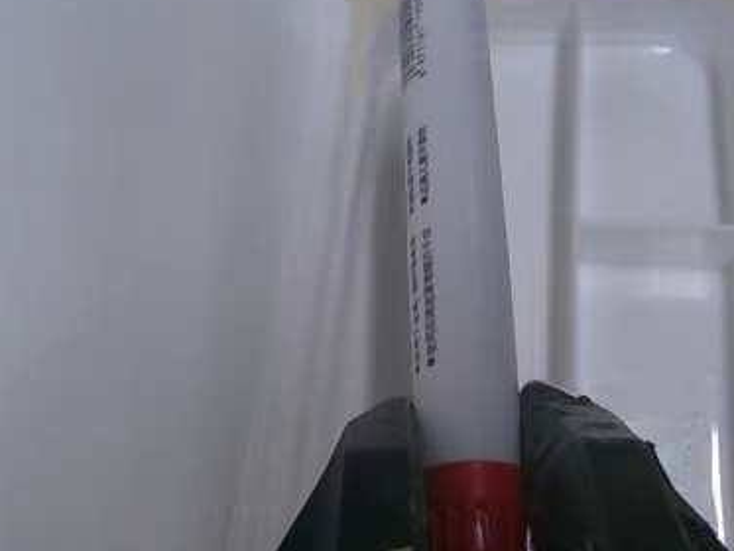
As far as I can tell, pixel (597, 201) is 0.174 m from the camera.
Between pixel (506, 388) and pixel (664, 372), the one more in the foreground is pixel (506, 388).
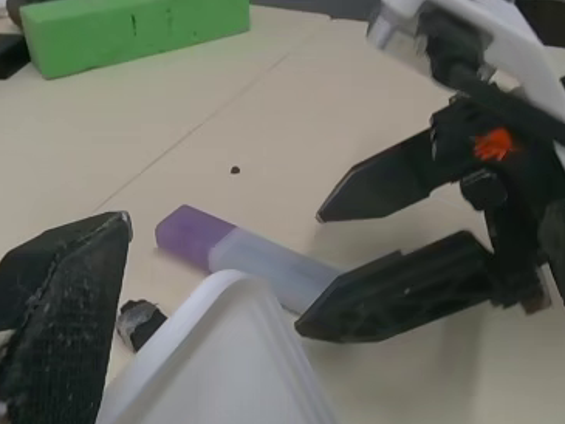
As far as I can tell, pixel (102, 322) is 0.090 m from the camera.
Between pixel (335, 27) and pixel (95, 308), the one more in the foreground is pixel (95, 308).
